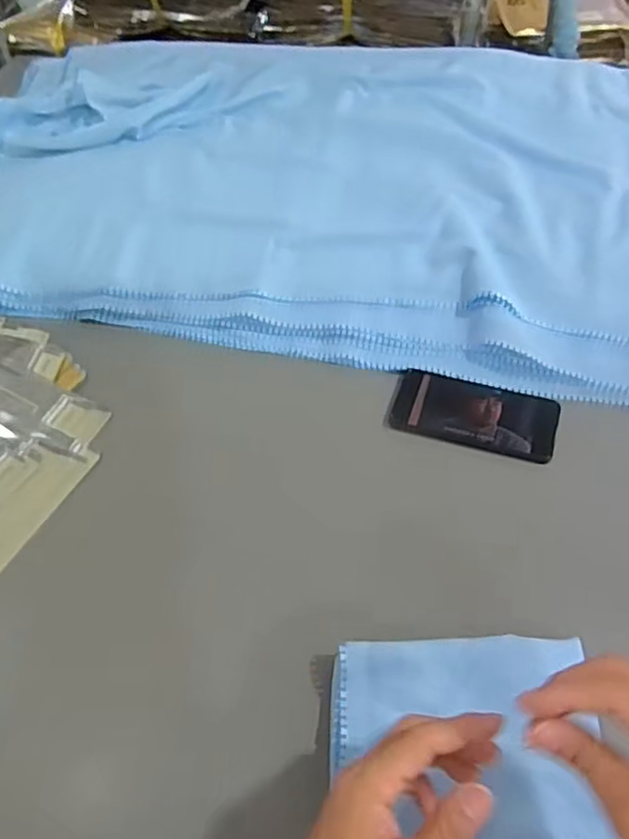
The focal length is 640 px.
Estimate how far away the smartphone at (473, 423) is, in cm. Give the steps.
Edges: (393, 399), (556, 435)
Real span parallel to the image plane ≈ 17.0 cm
Span in the image = √((556 - 393)² + (435 - 399)²) = 167 px
Distance from the camera = focal length · real span / span in the image = 640 · 17.0 / 167 = 65.1 cm
